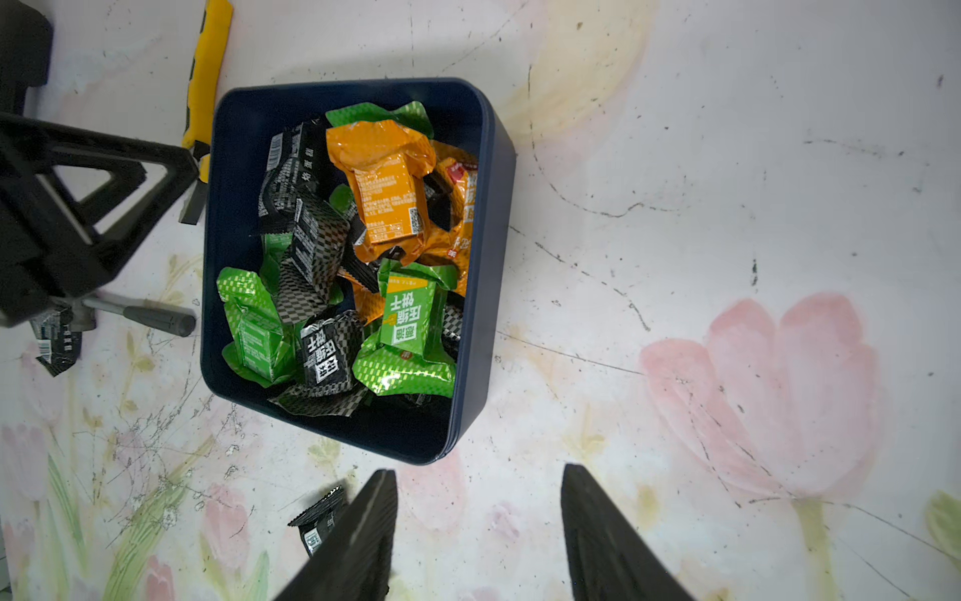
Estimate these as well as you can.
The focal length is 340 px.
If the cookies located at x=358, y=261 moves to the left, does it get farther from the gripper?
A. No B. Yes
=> B. Yes
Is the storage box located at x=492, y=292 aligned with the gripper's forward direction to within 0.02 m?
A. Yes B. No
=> A. Yes
